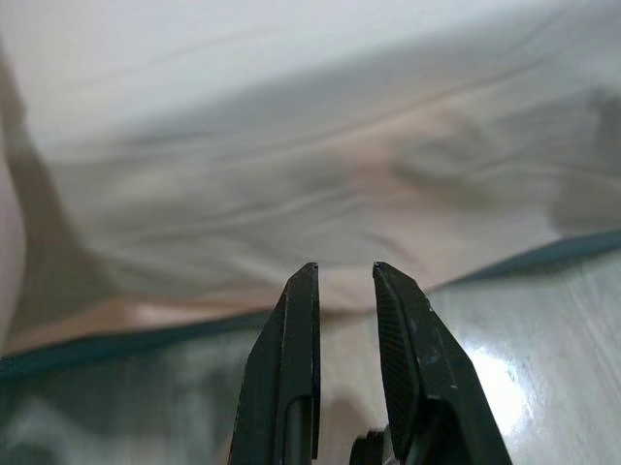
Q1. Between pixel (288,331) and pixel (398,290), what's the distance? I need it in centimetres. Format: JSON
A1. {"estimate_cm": 3}

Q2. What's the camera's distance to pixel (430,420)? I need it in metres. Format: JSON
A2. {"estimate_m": 0.07}

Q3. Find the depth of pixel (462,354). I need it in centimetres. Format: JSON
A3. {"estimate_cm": 7}

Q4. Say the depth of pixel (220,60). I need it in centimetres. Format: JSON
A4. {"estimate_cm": 12}

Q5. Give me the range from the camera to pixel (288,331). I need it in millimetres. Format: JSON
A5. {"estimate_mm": 79}

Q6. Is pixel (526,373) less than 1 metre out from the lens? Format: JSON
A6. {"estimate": true}

